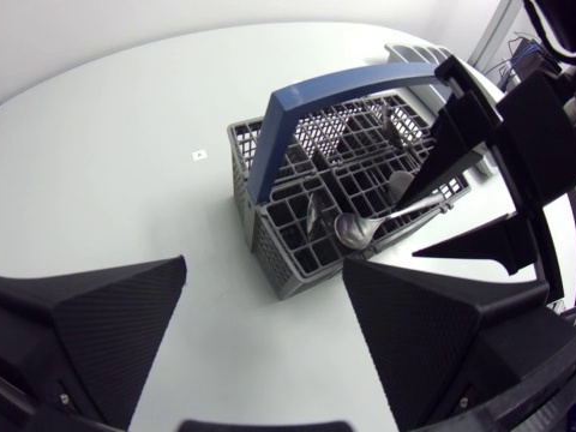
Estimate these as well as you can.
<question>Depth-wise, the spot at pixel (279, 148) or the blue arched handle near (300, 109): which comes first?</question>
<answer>the blue arched handle near (300, 109)</answer>
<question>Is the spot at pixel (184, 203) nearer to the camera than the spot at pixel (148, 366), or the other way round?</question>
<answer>the spot at pixel (148, 366)</answer>
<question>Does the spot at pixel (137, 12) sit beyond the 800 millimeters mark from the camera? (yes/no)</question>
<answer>no</answer>
